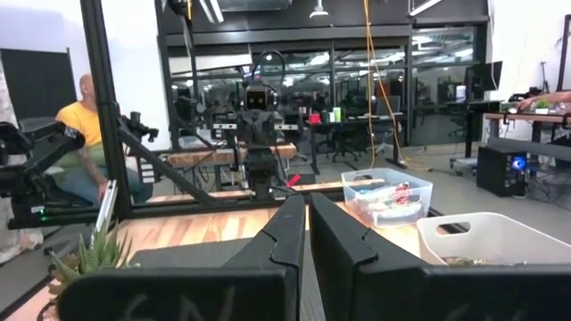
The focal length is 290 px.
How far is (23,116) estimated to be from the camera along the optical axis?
267.9 centimetres

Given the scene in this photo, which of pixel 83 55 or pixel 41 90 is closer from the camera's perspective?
pixel 41 90

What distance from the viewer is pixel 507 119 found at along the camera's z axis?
3324mm

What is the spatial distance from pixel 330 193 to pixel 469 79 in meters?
4.242

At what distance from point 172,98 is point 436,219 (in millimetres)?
1743

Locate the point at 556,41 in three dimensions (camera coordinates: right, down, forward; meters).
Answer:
(3.949, -1.681, 4.158)

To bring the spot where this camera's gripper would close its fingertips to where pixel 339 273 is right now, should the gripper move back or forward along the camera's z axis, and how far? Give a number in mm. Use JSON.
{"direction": "back", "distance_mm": 38}

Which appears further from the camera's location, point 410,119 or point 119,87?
point 410,119

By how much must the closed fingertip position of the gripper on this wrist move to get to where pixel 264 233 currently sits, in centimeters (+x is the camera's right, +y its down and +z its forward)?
(-1.5, 0.1, -3.6)

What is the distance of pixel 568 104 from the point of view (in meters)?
2.743

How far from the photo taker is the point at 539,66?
430.6 centimetres

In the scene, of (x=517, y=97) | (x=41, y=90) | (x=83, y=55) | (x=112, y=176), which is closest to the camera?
(x=112, y=176)

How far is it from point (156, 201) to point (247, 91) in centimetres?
44.3

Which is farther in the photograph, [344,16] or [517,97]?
[344,16]

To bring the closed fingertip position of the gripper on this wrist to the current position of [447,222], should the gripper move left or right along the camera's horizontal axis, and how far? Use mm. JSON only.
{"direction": "right", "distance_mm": 246}

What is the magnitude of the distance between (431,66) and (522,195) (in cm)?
278.2

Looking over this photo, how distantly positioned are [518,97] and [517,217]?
1.675 metres

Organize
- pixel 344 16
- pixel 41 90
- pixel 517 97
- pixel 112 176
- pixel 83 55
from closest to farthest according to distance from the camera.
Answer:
pixel 112 176 < pixel 41 90 < pixel 83 55 < pixel 517 97 < pixel 344 16

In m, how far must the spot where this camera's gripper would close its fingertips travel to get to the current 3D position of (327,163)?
5.133

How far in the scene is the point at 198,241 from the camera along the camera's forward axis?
602mm

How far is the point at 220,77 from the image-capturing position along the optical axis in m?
5.345

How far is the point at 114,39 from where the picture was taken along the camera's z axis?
2.593m

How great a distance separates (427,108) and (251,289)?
5925mm

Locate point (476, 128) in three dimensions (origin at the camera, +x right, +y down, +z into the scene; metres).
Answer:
(3.036, -0.453, 4.510)

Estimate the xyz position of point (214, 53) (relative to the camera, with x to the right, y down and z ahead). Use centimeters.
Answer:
(-132.9, -201.6, 557.1)

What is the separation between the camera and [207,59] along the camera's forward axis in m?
5.606

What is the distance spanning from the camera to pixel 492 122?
3.726m
